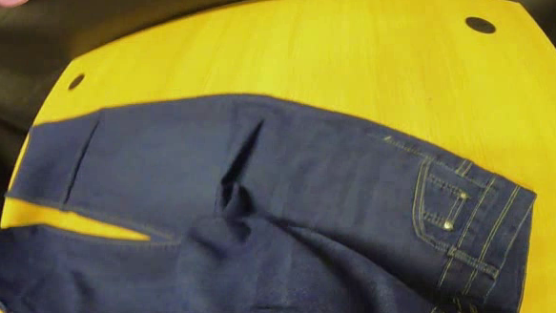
Of point column 229, row 199 and point column 482, row 27, the one in front from the camera's view is point column 229, row 199.
Point column 523, row 246 is at a depth of 0.207m.
A straight line from point column 523, row 246 to point column 482, row 27 would be 0.442m long.
Measured point to point, point column 229, row 199 and point column 404, row 145 are 0.189m apart.
The camera is separated from point column 404, row 145 by 0.295m.
Point column 545, row 185 lies at a distance from point column 406, row 246 of about 0.204m.
